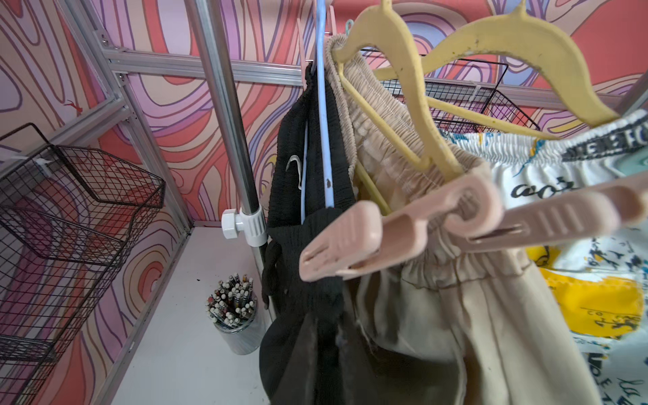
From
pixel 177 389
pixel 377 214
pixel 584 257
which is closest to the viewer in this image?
pixel 377 214

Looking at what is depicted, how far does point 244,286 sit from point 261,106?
14.80 inches

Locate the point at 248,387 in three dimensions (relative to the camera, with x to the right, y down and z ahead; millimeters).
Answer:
(-160, 366, 468)

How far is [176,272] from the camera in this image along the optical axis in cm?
62.7

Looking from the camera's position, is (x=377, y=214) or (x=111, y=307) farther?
(x=111, y=307)

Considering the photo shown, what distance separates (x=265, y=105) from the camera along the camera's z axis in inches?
21.00

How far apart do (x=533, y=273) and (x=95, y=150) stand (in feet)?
2.12

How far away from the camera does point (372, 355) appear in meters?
0.12

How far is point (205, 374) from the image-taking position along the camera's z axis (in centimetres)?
47.7

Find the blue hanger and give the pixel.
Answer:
(324, 122)

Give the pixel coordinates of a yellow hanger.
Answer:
[403,70]

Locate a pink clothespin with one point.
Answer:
(350,245)

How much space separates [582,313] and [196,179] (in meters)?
0.76

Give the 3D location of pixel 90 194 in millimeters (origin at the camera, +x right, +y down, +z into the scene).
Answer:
(-440, -8, 421)

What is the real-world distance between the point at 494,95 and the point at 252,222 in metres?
0.55

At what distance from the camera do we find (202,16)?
139 millimetres

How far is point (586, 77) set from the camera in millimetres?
149

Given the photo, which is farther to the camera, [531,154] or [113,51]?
[113,51]

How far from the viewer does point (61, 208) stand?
1.249 feet

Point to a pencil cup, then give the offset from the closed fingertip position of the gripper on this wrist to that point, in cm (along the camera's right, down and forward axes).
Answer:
(234, 315), offset (-16.2, 14.3, 30.6)

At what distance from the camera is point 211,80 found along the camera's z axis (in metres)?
0.16
